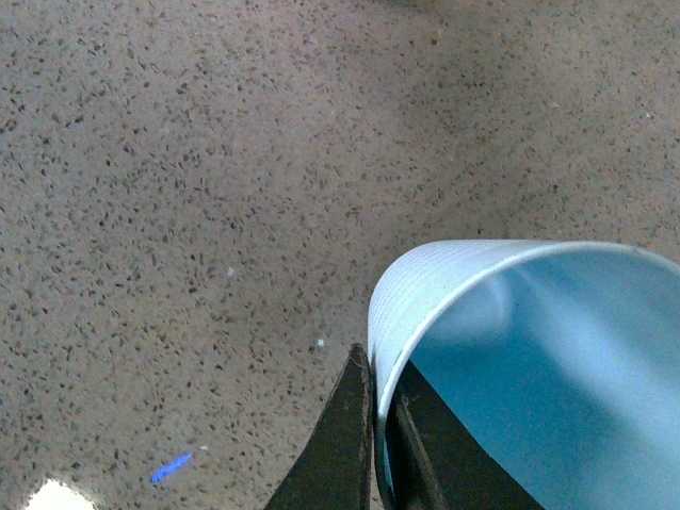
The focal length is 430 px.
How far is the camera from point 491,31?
0.207 m

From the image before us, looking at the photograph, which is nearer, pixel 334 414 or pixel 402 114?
pixel 334 414

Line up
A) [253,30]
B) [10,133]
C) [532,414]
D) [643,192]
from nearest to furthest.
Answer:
[532,414] → [10,133] → [253,30] → [643,192]

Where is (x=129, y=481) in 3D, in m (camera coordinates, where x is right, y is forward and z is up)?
(-0.073, 0.144, -0.078)

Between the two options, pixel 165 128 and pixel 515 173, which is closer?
pixel 165 128

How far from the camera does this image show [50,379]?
0.473 feet

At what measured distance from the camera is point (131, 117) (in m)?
0.164

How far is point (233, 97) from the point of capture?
174 mm

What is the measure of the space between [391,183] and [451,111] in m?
0.047

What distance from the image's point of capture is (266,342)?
0.529ft

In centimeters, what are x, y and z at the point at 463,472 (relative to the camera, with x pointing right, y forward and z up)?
(1.8, 6.2, -3.2)

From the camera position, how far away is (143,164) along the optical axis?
162 mm

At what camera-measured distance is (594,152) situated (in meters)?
0.208

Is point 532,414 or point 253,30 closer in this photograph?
point 532,414

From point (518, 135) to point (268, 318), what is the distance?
14.3cm

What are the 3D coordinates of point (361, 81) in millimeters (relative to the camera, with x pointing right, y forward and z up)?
(10, 188, 77)

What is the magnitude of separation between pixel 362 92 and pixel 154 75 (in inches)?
3.39

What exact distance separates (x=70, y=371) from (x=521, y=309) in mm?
159

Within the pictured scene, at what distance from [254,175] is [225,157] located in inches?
0.53

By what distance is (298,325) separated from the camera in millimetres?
165

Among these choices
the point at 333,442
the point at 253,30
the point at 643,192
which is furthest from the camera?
the point at 643,192

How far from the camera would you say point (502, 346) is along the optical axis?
154mm

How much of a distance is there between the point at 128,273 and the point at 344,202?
0.087 metres
